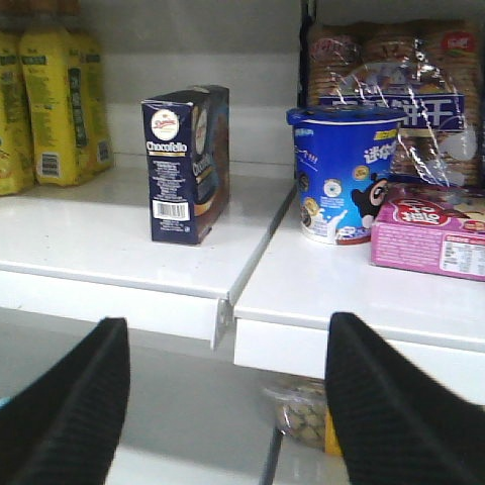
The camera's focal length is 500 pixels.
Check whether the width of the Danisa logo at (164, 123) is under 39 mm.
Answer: yes
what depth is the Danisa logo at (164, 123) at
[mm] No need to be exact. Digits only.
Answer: 392
